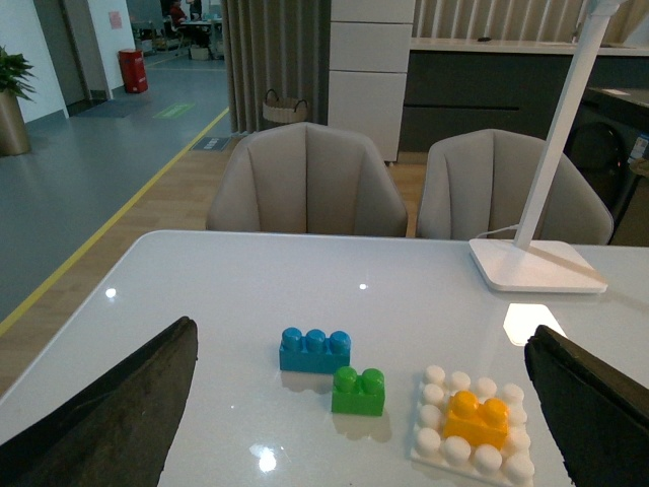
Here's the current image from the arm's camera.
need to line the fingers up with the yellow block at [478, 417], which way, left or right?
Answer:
Right.
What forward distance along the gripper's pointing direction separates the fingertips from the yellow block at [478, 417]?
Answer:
0.215 m.
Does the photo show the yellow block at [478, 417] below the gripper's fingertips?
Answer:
Yes.
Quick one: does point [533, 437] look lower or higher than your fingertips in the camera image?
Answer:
Lower.
